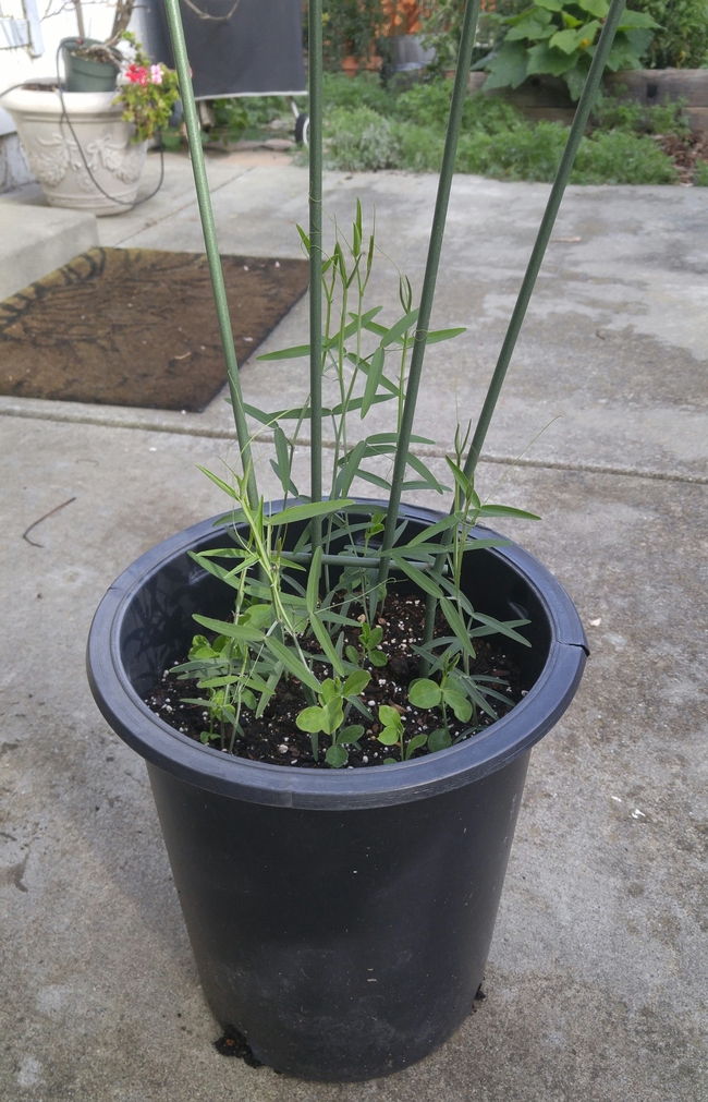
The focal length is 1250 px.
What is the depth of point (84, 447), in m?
1.535
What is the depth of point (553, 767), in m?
1.055
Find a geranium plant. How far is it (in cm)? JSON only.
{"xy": [145, 92], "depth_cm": 241.5}
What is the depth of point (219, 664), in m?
0.754
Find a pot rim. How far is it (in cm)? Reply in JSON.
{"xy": [332, 782], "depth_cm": 66.1}
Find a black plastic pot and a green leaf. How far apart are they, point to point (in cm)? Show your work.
Black plastic pot: pixel (343, 844), depth ≈ 69.1 cm
Green leaf: pixel (305, 511), depth ≈ 69.7 cm
Gap in the image plane ≈ 18.6 cm
Depth gap = 69.7 - 69.1 = 0.6 cm
Straight-line distance = √(gap in the image plane² + depth gap²) = √(18.6² + 0.6²) = 18.6 cm
